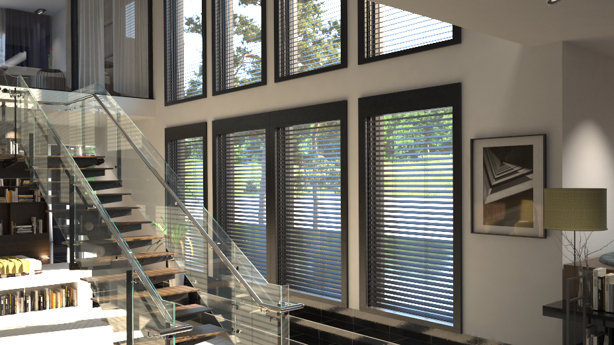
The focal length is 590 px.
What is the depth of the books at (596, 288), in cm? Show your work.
Opposite edges: (600, 267), (595, 310)
Physical span ≈ 34.2 cm
Span in pixels = √((600 − 595)² + (310 − 267)²) = 43 px
Depth = focal length × physical span ÷ span in pixels = 590 × 34.2 ÷ 43 = 469.3 cm
